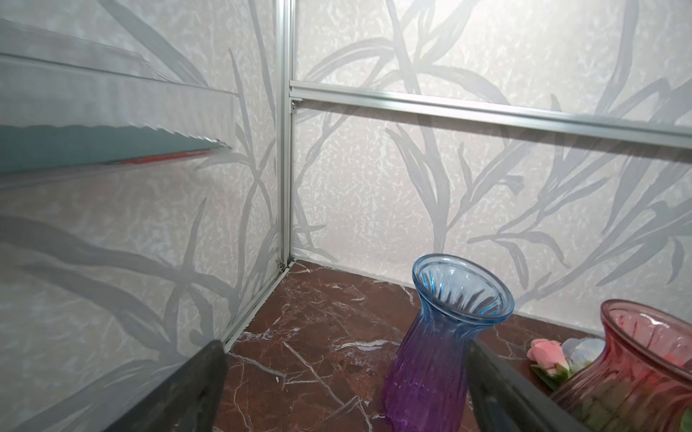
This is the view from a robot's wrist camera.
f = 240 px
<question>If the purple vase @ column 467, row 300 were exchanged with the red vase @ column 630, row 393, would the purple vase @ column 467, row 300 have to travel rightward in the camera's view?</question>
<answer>Yes</answer>
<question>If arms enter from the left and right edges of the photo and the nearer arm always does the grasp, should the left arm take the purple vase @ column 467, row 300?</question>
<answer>No</answer>
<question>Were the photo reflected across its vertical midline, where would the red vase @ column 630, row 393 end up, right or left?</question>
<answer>Left</answer>
